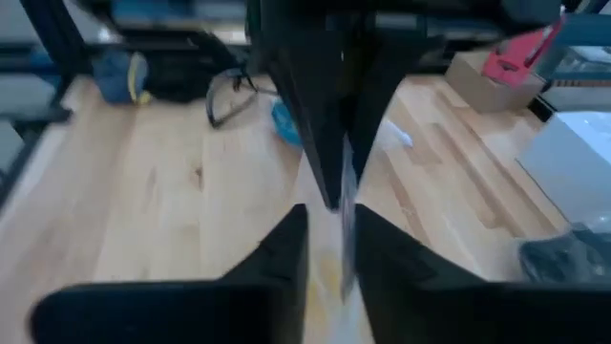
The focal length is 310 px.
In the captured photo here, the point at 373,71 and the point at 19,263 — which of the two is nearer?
the point at 373,71

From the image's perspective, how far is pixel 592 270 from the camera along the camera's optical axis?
262 mm

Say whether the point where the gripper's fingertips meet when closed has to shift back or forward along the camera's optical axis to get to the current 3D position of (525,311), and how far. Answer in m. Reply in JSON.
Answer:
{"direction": "back", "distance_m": 0.073}

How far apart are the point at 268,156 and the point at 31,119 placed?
0.29 metres

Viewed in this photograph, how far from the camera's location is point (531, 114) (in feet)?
1.70

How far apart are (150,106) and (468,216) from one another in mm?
427

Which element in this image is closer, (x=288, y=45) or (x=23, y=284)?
(x=288, y=45)

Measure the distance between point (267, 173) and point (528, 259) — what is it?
0.27 m

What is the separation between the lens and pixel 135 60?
0.41 m

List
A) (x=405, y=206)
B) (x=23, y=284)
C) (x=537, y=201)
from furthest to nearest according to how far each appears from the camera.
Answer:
(x=537, y=201) → (x=405, y=206) → (x=23, y=284)

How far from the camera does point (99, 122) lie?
0.39m

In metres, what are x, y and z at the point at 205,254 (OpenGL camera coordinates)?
(-0.092, -0.078, -0.289)

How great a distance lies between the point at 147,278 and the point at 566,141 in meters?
0.47

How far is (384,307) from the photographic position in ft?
0.25

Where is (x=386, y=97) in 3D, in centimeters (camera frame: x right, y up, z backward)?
(3.3, 2.9, -12.5)

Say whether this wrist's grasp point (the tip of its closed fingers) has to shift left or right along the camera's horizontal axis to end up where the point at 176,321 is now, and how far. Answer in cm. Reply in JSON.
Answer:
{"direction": "left", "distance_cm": 2.6}

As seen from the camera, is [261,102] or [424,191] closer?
[424,191]

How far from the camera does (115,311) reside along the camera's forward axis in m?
0.04

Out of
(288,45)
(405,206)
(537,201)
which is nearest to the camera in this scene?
(288,45)

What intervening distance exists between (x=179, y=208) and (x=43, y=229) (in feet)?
0.39

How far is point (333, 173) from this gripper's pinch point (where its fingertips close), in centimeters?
2.7

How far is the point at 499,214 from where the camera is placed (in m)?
0.36

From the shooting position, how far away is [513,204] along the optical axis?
1.233ft

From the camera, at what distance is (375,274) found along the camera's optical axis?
3.25 inches

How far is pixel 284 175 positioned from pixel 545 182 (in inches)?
13.04

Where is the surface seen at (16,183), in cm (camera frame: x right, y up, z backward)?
(-29.7, -1.4, -31.8)

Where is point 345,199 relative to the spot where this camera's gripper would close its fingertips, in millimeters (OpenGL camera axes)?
(6, 7, -19)
